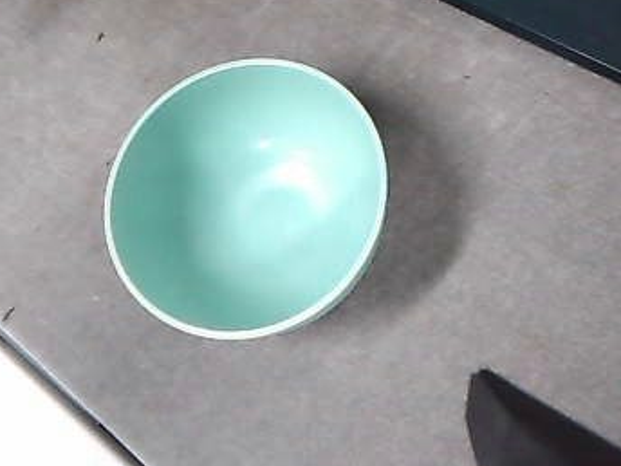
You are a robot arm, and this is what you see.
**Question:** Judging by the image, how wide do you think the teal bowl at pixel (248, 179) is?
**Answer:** 121 mm

